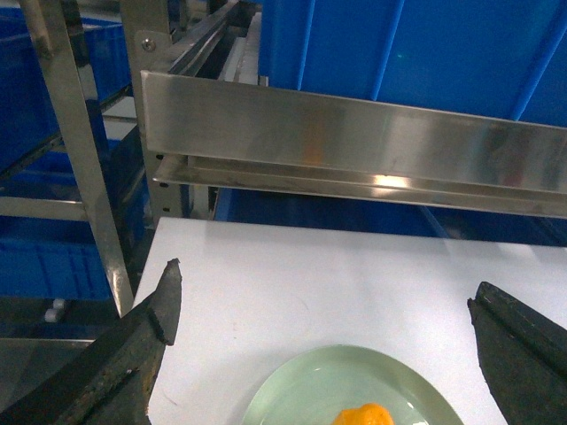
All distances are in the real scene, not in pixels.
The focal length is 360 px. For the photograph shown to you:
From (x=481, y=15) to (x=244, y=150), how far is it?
21.7 centimetres

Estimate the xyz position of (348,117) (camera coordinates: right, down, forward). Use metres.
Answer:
(0.049, -0.088, 0.303)

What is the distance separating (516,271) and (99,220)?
0.57m

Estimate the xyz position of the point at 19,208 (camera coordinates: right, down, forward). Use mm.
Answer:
(-391, -18, 516)

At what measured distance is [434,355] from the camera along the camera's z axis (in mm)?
337

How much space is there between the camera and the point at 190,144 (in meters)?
0.32

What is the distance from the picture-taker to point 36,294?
811mm

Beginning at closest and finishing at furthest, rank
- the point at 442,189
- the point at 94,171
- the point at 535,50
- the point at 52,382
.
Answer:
the point at 52,382
the point at 535,50
the point at 442,189
the point at 94,171

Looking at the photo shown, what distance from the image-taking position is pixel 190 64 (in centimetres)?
35.9

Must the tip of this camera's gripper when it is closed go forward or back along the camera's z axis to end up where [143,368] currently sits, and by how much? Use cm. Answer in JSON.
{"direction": "back", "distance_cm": 1.9}

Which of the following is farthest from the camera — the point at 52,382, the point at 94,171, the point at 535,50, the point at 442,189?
the point at 94,171

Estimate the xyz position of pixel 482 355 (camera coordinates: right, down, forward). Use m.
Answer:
(0.052, 0.037, 0.096)

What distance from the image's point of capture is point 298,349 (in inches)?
12.67

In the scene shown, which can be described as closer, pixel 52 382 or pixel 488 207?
pixel 52 382

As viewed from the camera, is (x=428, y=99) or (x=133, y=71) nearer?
(x=428, y=99)

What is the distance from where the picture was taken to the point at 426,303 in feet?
1.26

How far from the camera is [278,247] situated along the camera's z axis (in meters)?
0.41

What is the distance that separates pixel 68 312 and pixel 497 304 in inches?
39.82

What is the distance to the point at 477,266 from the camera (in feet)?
1.43

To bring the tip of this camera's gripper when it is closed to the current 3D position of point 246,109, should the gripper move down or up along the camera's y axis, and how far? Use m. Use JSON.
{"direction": "up", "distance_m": 0.115}

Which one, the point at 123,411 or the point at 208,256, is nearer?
the point at 123,411

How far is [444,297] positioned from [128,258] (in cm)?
48.7

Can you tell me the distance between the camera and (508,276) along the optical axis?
1.414 feet

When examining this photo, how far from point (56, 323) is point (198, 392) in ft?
2.54

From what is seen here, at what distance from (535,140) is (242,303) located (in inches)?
12.42

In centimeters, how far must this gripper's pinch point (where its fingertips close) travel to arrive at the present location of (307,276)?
28.8

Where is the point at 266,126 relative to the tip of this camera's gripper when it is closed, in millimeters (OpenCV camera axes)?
(-29, -104, 206)
